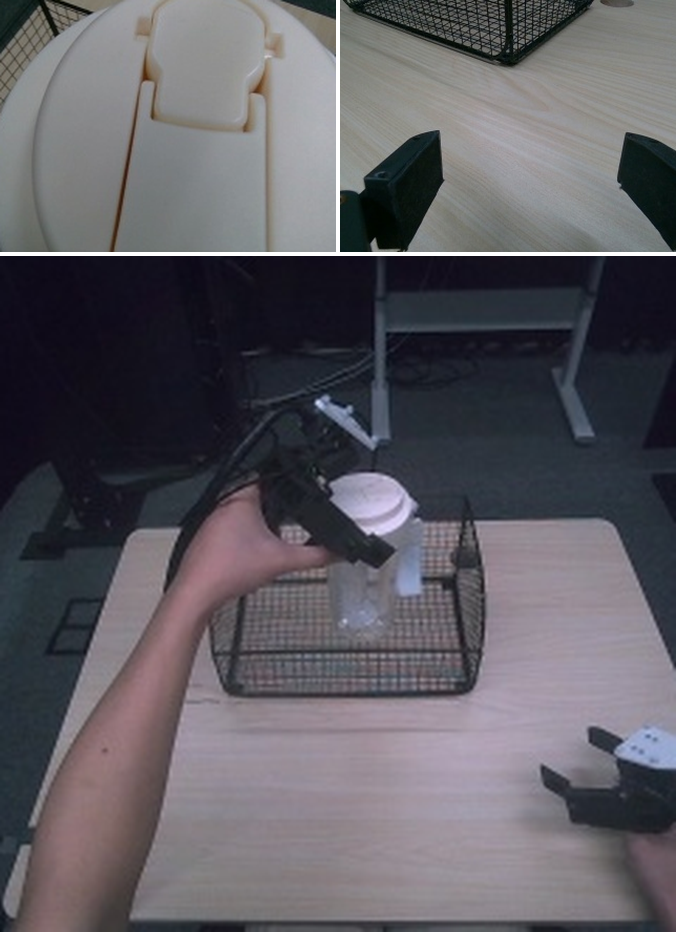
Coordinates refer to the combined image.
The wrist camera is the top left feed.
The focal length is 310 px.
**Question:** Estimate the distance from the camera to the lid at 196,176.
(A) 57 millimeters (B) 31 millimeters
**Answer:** A

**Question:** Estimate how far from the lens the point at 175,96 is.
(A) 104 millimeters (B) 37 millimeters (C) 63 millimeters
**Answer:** C

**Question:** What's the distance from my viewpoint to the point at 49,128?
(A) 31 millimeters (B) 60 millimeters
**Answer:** B

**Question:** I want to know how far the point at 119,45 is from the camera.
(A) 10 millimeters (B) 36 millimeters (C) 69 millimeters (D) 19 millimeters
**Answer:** C

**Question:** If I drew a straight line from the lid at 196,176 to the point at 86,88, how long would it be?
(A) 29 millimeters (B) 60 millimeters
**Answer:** A

